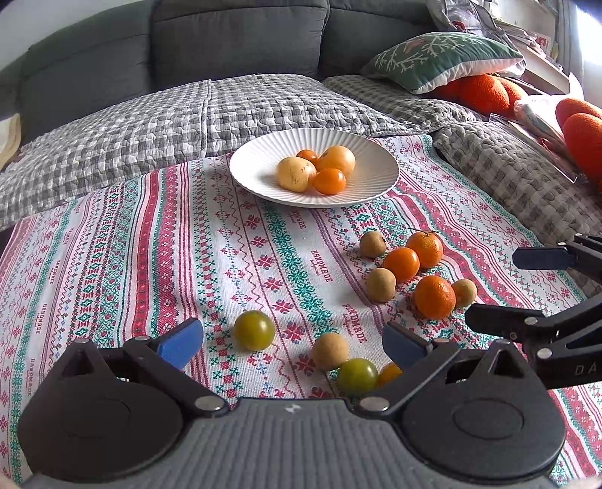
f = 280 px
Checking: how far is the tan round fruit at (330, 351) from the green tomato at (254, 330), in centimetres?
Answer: The estimated distance from the green tomato at (254, 330) to the tan round fruit at (330, 351) is 5.3 cm.
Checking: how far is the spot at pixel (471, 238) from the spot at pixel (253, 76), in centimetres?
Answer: The estimated distance from the spot at pixel (253, 76) to the spot at pixel (471, 238) is 74.5 cm.
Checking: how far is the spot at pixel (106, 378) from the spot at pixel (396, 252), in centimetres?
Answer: The estimated distance from the spot at pixel (396, 252) to the spot at pixel (106, 378) is 22.9 cm.
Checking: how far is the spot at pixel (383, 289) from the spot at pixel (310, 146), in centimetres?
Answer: The estimated distance from the spot at pixel (310, 146) to the spot at pixel (383, 289) is 26.4 cm.
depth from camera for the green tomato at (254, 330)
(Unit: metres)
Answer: Measured from the camera, the green tomato at (254, 330) is 0.185 m away.
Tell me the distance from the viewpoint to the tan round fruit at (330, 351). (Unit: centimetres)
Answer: The distance between the lens and the tan round fruit at (330, 351) is 18.0 cm.
